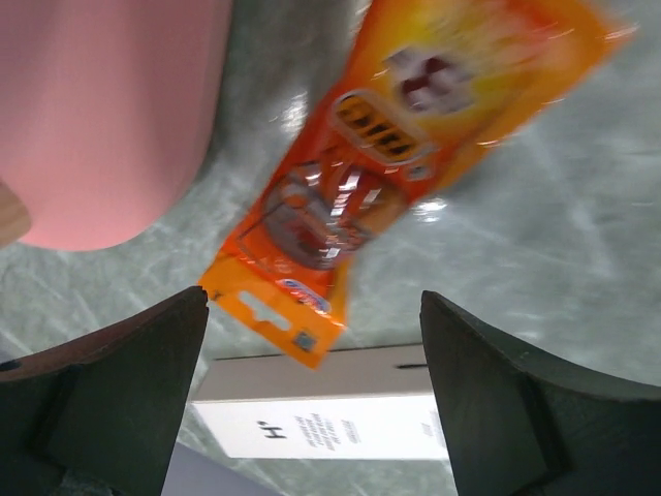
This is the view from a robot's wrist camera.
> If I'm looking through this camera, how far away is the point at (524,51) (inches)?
5in
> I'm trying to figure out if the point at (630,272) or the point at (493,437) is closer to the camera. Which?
the point at (493,437)
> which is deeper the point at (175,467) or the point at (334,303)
the point at (175,467)
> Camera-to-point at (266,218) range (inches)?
7in
